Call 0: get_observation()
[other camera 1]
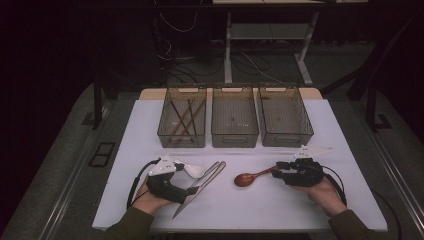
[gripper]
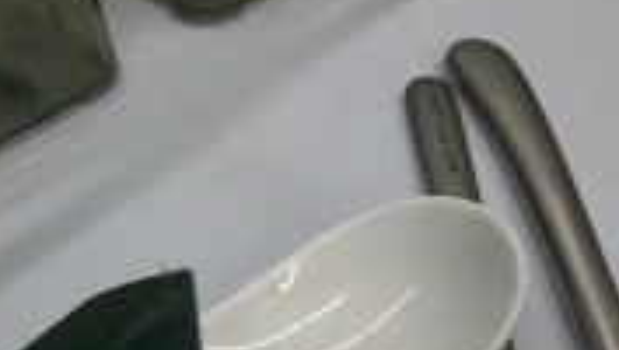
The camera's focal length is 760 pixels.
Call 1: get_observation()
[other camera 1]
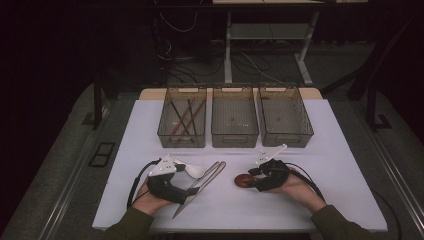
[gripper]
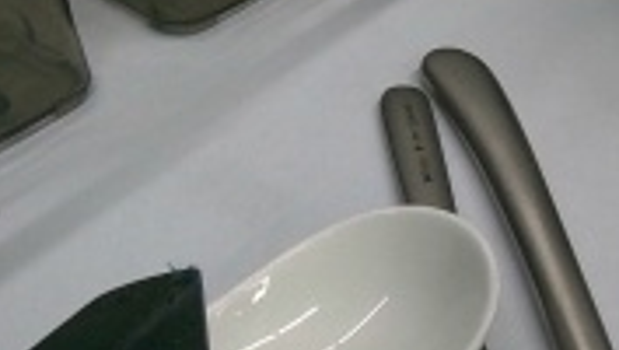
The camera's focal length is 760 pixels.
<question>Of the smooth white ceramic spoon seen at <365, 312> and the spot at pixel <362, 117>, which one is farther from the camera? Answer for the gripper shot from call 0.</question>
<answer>The spot at pixel <362, 117></answer>
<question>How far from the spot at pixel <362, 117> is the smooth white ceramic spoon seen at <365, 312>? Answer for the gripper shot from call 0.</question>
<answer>7.0 centimeters</answer>
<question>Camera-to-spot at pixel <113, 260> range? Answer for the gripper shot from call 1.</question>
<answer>17.0 centimeters</answer>
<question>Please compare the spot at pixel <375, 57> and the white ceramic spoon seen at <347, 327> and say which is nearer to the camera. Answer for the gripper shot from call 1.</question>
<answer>The white ceramic spoon seen at <347, 327></answer>
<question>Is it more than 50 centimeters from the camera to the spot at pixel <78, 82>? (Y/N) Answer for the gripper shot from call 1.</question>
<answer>N</answer>
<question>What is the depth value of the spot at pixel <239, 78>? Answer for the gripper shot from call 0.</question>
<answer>20.8 centimeters</answer>
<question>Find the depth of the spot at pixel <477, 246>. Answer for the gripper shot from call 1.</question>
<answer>13.7 centimeters</answer>
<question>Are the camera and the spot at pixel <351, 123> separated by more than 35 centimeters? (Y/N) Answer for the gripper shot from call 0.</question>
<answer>N</answer>
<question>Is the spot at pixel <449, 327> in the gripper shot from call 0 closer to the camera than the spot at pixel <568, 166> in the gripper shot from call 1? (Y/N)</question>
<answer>Y</answer>
